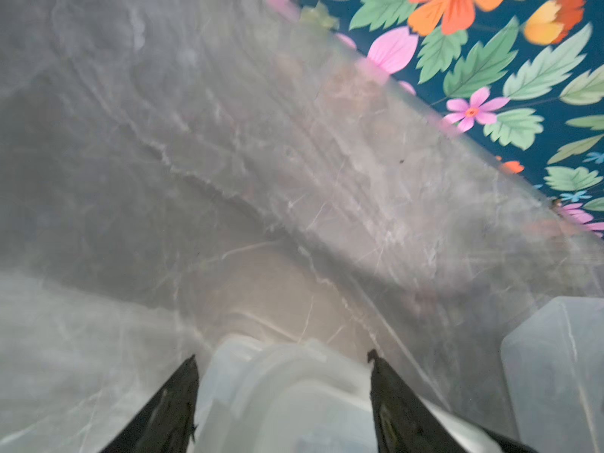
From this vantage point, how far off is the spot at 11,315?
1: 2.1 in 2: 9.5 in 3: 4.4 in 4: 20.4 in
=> 3
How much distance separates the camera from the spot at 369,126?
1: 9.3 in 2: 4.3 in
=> 1
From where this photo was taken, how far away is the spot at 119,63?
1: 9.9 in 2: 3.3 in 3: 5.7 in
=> 3
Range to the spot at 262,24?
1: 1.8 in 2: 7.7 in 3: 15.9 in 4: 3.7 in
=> 2
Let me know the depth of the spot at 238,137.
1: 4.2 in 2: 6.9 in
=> 2
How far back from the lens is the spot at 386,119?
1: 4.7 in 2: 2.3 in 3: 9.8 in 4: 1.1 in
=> 3
